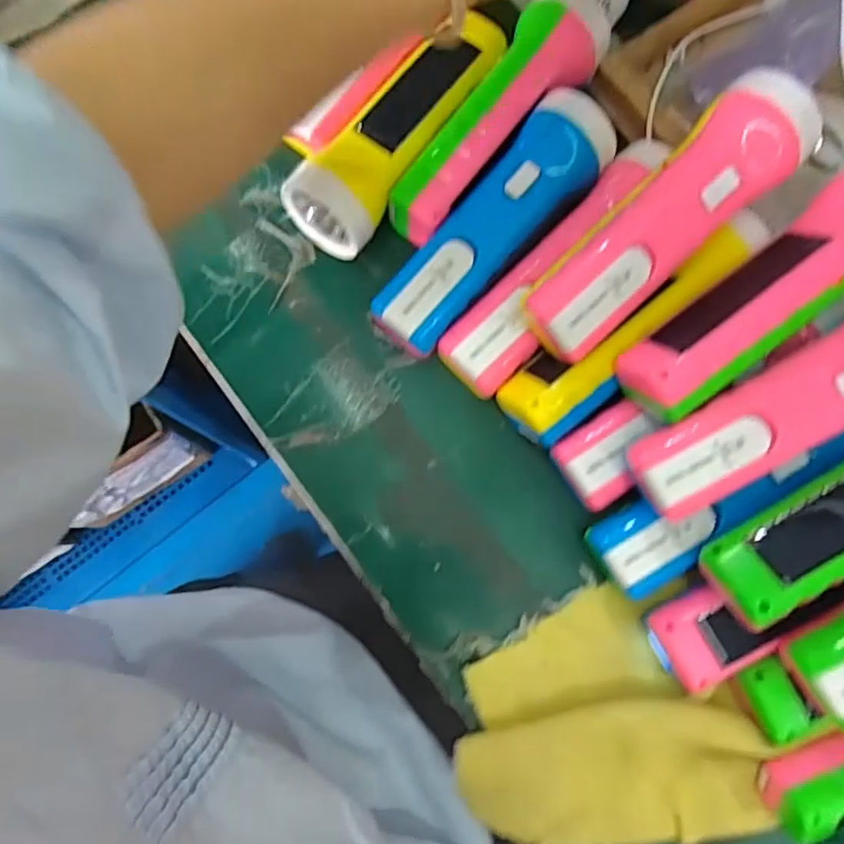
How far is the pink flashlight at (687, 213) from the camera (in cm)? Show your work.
Edges: (545, 348), (808, 87)
Actual size: about 18.8 cm
Size in pixels = sqrt((808 - 545)^2 + (348 - 87)^2) = 371 px
Focal length: about 590 px
Depth = focal length * actual size / size in pixels = 590 * 18.8 / 371 = 29.9 cm
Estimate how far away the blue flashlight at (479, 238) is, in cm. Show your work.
Edges: (599, 106), (398, 341)
Actual size: about 17.6 cm
Size in pixels = sqrt((599 - 398)^2 + (341 - 106)^2) = 309 px
Depth = focal length * actual size / size in pixels = 590 * 17.6 / 309 = 33.6 cm
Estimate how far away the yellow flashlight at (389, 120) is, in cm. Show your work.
Edges: (500, 0), (320, 250)
Actual size: about 18.0 cm
Size in pixels = sqrt((500 - 320)^2 + (250 - 0)^2) = 308 px
Depth = focal length * actual size / size in pixels = 590 * 18.0 / 308 = 34.5 cm
